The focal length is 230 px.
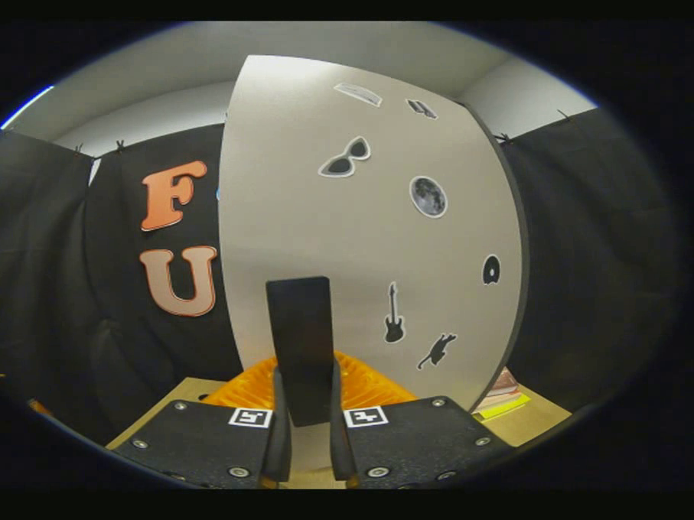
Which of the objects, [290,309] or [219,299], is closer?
[290,309]

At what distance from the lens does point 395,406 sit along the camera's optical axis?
0.239 feet

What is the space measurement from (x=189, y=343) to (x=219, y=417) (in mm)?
907

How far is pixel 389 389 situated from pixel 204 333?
875 millimetres

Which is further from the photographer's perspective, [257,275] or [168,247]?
[168,247]

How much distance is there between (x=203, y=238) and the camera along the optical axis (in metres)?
0.70

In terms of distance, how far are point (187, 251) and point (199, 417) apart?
0.81 meters

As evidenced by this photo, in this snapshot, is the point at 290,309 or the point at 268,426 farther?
the point at 290,309

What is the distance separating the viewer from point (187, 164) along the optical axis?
25.62 inches

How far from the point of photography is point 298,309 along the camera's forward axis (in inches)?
4.54

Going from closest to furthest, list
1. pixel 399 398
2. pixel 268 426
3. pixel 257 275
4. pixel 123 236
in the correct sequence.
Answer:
pixel 268 426
pixel 399 398
pixel 257 275
pixel 123 236

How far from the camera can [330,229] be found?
15.9 centimetres

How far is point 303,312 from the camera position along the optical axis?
0.12 meters

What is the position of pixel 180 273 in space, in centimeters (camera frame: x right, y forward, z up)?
(-58.8, 66.6, -4.6)

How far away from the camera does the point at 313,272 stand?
6.17 inches

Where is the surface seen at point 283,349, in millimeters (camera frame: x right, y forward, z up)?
(-32, 112, -54)

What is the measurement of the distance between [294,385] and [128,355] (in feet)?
3.43

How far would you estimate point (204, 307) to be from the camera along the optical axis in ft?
2.33

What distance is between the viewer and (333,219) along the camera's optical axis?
15.9 centimetres

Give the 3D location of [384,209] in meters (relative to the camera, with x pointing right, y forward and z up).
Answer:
(0.029, 0.169, 0.043)

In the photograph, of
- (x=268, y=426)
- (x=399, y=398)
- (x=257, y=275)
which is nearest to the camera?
(x=268, y=426)

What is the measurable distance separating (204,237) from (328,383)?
0.78m

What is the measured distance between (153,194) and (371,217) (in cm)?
87.7
